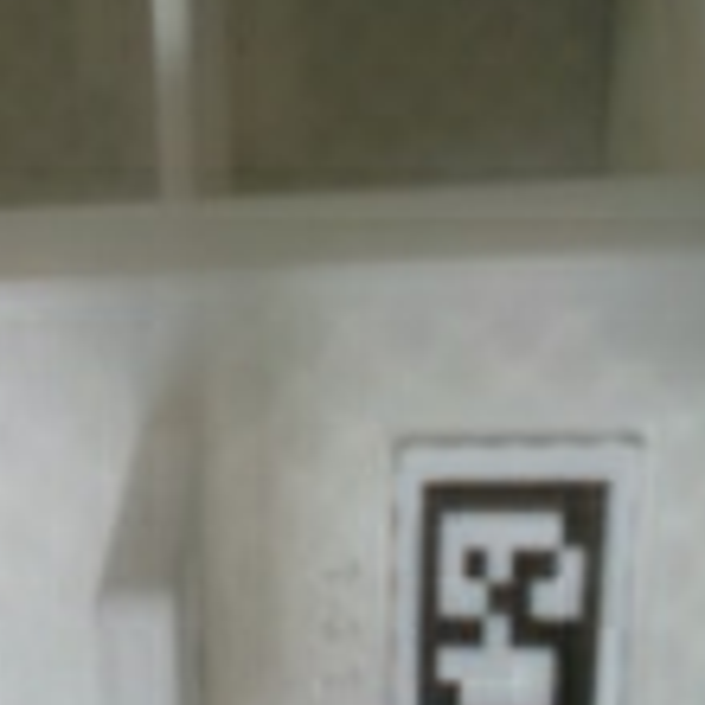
Q1. How far into the scene is point (483, 406), counting from the camera (m)? Number only.
A1. 0.112

Q2. Estimate depth: point (336, 695). In m, please. Number only.
A2. 0.122

Q3. Depth of point (227, 362) from the viewer (m)? Number only.
A3. 0.110

Q4. Check whether the distance from the camera to point (28, 400) exceeds 0.05 m. True or false?
A4. true

Q5. In three-dimensional space, how far apart are point (528, 695) and point (227, 362) (m)? Number only.
A5. 0.042

